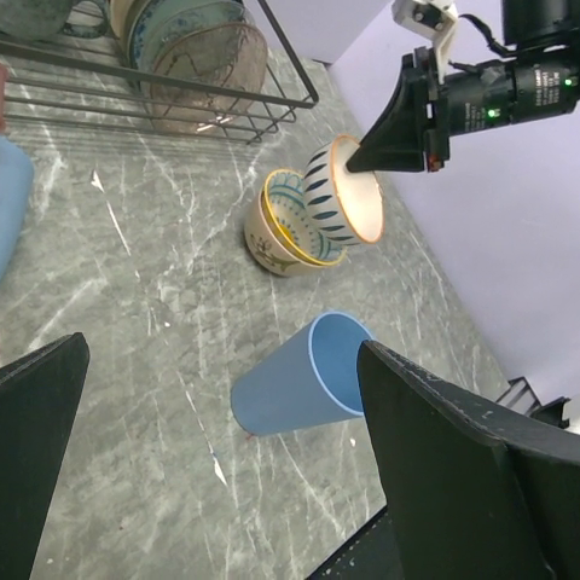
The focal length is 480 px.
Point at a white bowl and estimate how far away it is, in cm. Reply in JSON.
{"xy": [328, 198], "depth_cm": 43.7}
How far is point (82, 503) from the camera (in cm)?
33.6
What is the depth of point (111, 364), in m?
0.396
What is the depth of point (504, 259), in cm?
81.1
